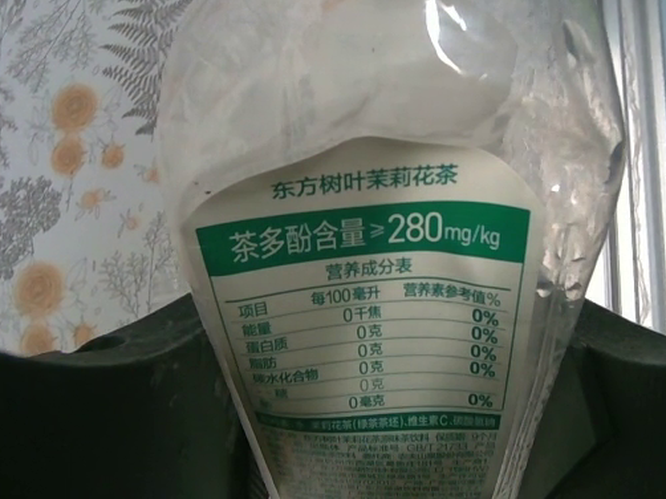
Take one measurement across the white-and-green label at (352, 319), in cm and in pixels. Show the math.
Real span: about 4.1 cm
Edges: (216, 319), (528, 319)
Apparent span = 528 - 216 = 312 px
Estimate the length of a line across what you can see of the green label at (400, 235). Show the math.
Real span: about 4.0 cm
Edges: (200, 245), (528, 229)
Apparent span = sqrt((528 - 200)^2 + (245 - 229)^2) = 328 px
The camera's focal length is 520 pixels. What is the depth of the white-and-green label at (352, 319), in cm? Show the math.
Distance = focal length * real span / apparent span = 520 * 4.1 / 312 = 6.8 cm
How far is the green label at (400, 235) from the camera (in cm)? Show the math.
Distance = focal length * real span / apparent span = 520 * 4.0 / 328 = 6.3 cm
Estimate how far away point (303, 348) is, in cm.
7.0
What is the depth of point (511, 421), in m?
0.079
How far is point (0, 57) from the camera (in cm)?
44.2
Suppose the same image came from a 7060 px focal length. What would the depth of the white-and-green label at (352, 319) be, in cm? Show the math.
Distance = focal length * real span / apparent span = 7060 * 4.1 / 312 = 92.8 cm
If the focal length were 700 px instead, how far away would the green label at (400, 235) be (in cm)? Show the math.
Distance = focal length * real span / apparent span = 700 * 4.0 / 328 = 8.5 cm
